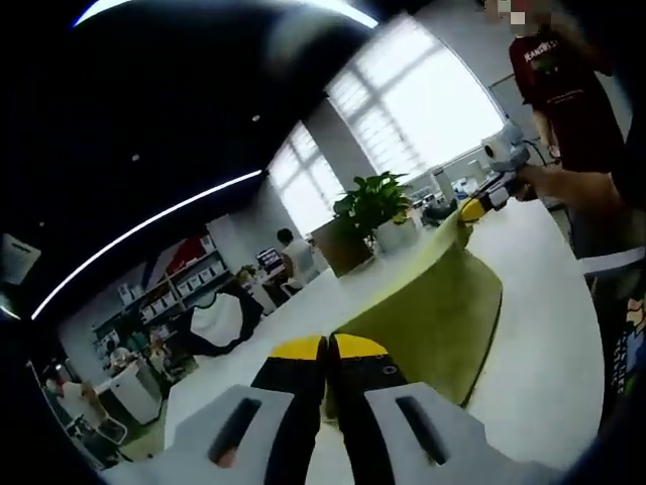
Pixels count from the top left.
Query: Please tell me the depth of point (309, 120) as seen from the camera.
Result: approx. 9.6ft
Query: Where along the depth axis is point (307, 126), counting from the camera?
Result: approx. 9.8ft
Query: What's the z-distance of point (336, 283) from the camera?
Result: approx. 3.1ft
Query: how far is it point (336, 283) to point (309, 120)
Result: approx. 9.4ft
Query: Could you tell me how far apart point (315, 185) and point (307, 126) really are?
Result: approx. 3.4ft
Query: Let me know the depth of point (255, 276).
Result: approx. 10.5ft
